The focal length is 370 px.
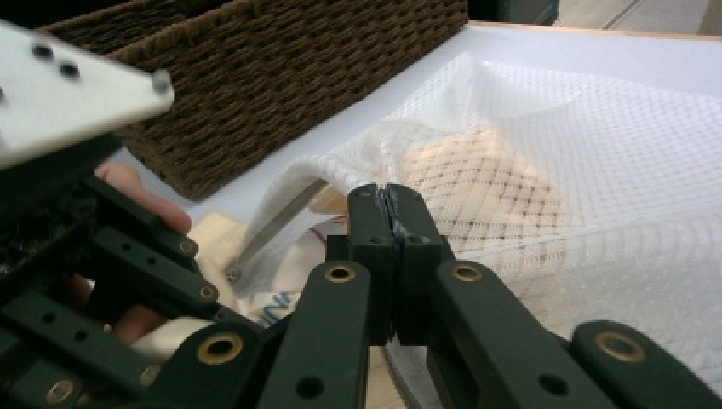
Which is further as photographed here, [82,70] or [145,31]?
[145,31]

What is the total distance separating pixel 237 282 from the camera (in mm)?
216

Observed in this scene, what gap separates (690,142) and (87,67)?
303 mm

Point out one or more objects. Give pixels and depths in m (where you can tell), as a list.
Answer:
- mesh [552, 171]
- netting [475, 171]: 0.221 m

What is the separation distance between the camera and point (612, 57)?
0.321m

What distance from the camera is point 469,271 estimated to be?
0.244 feet

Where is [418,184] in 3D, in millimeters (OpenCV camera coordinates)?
(35, -11, 222)

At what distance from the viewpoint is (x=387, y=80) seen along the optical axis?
0.383 metres

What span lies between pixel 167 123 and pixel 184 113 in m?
0.014

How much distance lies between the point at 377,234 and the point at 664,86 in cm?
30.7

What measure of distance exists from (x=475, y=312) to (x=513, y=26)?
1.462 ft

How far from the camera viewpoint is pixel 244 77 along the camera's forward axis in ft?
0.938

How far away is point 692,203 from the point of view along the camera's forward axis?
0.193m

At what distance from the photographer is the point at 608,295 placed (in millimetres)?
166

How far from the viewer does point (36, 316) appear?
0.343 feet

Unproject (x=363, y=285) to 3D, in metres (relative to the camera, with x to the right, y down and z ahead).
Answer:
(0.001, 0.015, 0.068)

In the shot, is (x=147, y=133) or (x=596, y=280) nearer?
(x=596, y=280)

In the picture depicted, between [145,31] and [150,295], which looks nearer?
[150,295]
